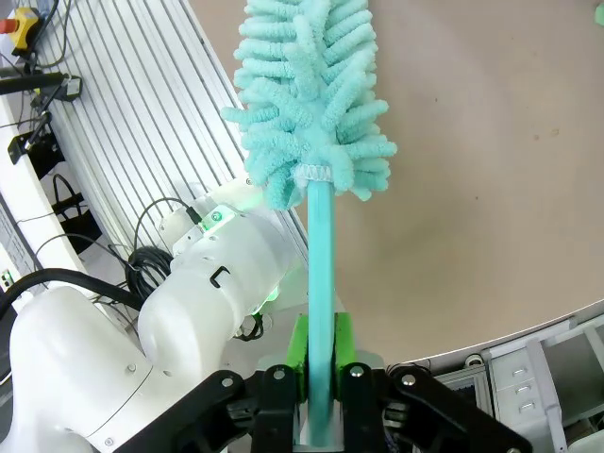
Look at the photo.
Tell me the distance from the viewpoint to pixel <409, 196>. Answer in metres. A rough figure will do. About 0.33m.
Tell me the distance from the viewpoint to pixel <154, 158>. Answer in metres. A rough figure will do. About 0.59m.
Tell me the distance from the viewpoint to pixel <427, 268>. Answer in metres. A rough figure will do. About 0.35m.
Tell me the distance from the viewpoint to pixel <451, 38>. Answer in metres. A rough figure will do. About 0.25m.
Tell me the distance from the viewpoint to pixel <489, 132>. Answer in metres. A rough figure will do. About 0.27m.
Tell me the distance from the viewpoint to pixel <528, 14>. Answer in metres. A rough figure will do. About 0.21m.
